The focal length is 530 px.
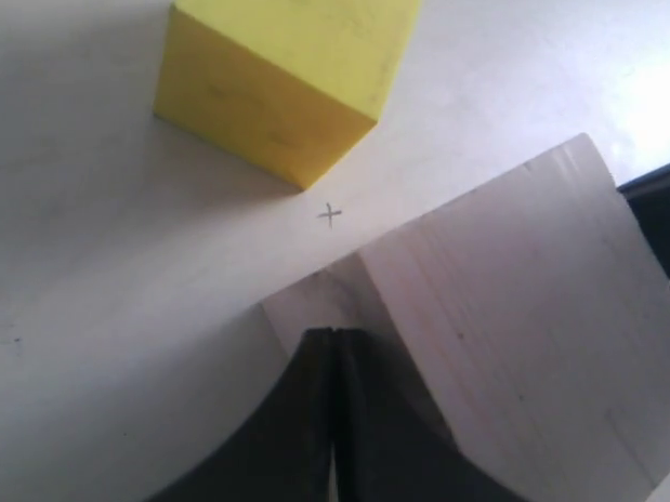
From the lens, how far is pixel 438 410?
0.328 ft

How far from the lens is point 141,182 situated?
171 millimetres

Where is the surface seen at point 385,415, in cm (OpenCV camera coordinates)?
(0.8, 2.5, 8.2)

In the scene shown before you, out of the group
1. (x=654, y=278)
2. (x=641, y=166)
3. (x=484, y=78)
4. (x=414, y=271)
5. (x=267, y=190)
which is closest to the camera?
(x=414, y=271)

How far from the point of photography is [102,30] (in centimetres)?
17.6

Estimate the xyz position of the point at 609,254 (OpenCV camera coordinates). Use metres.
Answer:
(0.064, 0.001, 0.125)

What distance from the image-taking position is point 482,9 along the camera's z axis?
0.249 meters

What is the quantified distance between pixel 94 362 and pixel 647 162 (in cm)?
26.5

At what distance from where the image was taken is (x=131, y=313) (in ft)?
0.529

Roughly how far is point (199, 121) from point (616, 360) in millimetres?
134

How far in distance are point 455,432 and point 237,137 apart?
0.114 metres

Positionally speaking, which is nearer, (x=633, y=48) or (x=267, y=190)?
(x=267, y=190)

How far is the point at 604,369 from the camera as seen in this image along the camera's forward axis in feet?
0.381

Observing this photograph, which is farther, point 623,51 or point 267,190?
point 623,51

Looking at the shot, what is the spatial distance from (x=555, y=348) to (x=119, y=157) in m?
0.137

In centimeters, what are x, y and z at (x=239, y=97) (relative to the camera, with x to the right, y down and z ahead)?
(-2.7, -4.3, 15.0)

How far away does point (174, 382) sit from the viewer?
16.2 centimetres

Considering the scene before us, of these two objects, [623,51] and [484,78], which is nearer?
[484,78]

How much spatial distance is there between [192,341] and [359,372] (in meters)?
0.086

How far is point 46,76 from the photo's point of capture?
0.545 ft

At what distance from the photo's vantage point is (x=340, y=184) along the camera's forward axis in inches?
7.83

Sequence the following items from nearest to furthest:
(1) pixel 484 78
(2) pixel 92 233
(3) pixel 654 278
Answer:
1. (3) pixel 654 278
2. (2) pixel 92 233
3. (1) pixel 484 78

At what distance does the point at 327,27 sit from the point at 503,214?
0.068 meters
